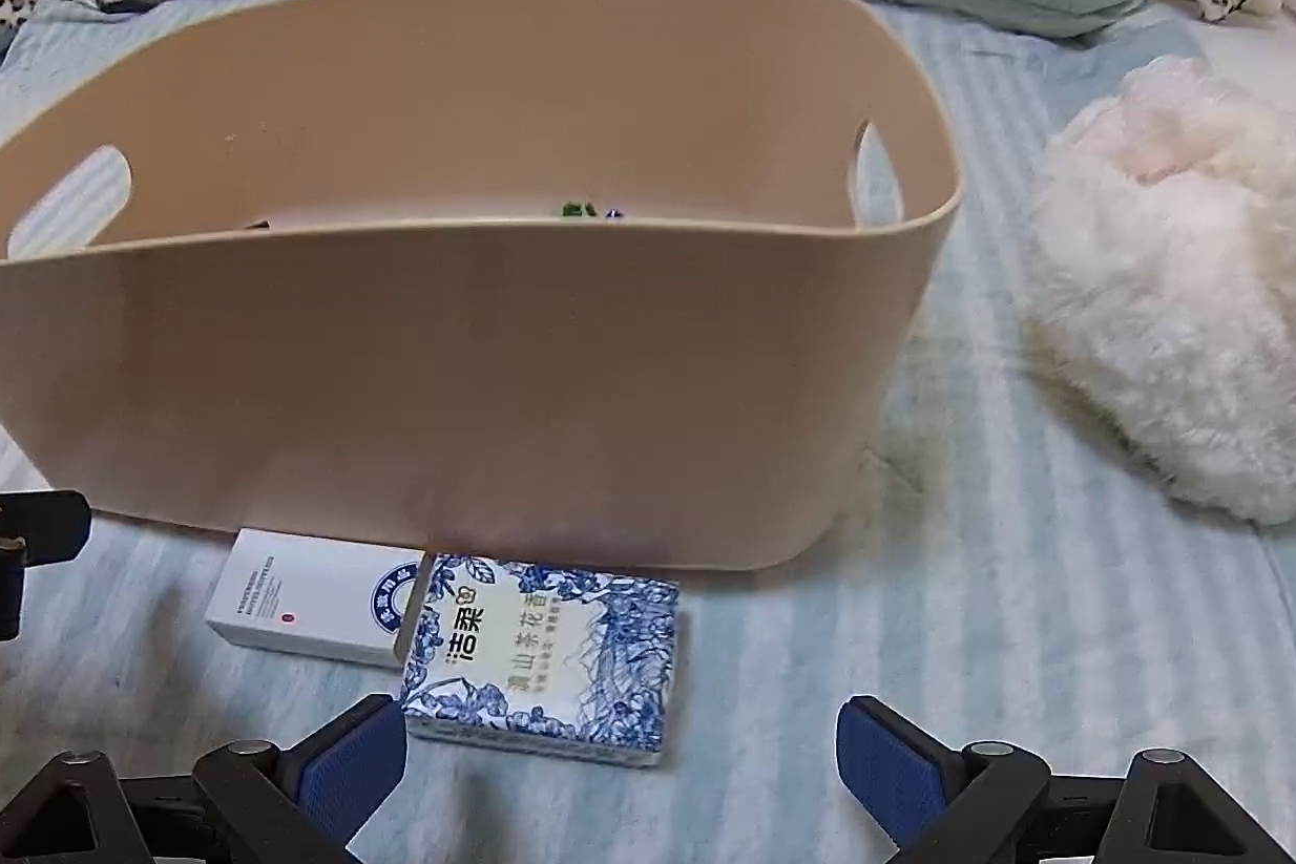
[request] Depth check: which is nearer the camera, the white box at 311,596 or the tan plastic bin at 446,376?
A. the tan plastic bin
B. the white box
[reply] A. the tan plastic bin
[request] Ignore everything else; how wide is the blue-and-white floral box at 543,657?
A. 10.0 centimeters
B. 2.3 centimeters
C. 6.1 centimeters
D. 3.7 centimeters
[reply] C. 6.1 centimeters
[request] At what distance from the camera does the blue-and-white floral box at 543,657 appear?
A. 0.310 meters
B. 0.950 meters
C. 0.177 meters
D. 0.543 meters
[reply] C. 0.177 meters
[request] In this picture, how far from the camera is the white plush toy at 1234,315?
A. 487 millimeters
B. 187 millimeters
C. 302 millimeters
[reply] B. 187 millimeters
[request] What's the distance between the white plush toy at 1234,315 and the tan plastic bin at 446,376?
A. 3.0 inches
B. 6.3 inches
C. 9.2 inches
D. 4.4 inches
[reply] C. 9.2 inches
